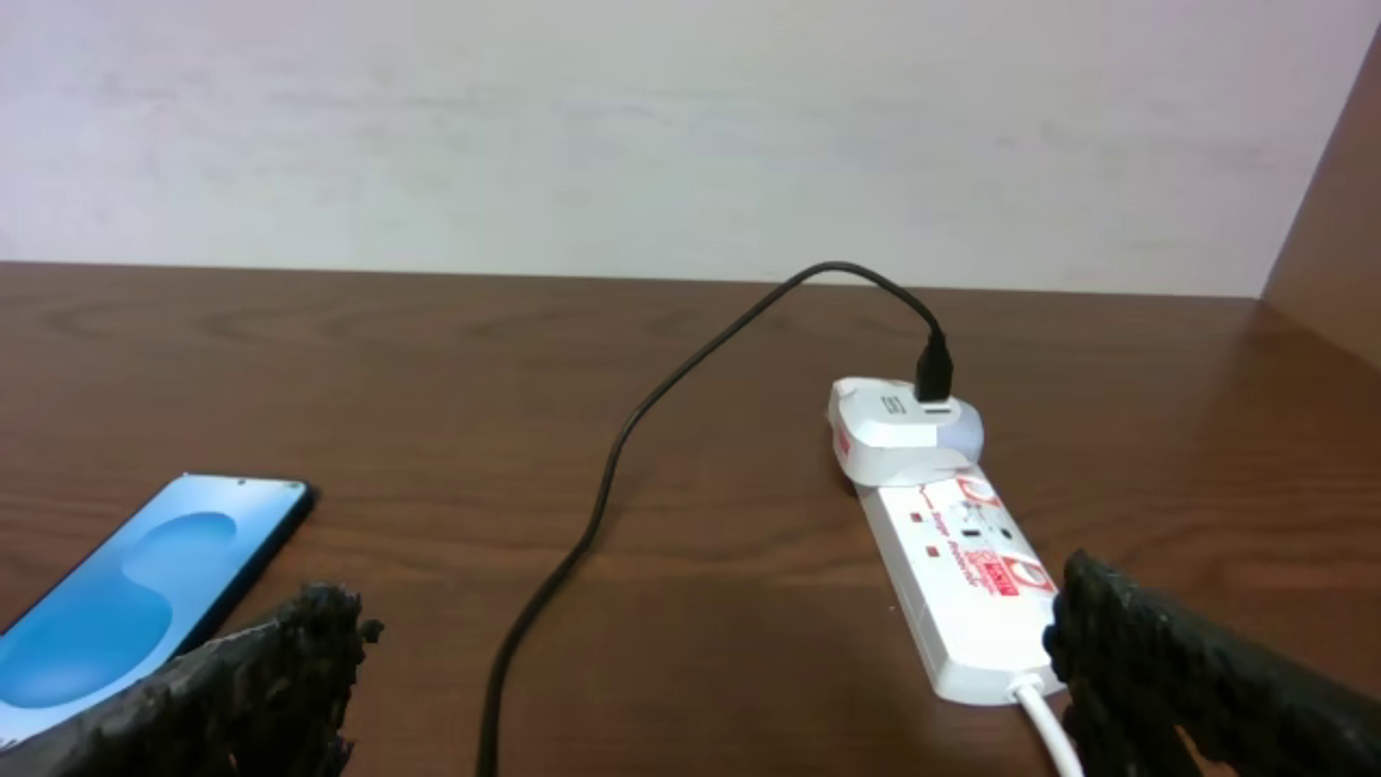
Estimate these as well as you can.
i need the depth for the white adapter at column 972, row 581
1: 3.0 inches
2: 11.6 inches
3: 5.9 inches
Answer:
2
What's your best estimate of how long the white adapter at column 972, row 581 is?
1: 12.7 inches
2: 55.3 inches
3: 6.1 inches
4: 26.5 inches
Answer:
3
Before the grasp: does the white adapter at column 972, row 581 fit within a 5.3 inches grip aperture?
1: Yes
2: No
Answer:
1
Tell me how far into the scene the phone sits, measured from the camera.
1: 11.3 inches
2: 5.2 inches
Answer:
1
